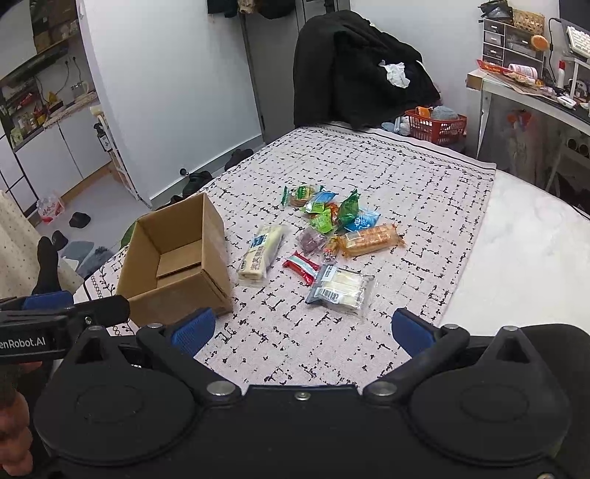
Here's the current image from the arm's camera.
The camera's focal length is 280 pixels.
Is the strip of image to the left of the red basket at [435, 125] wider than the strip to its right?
yes

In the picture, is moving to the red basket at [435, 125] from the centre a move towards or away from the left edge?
away from

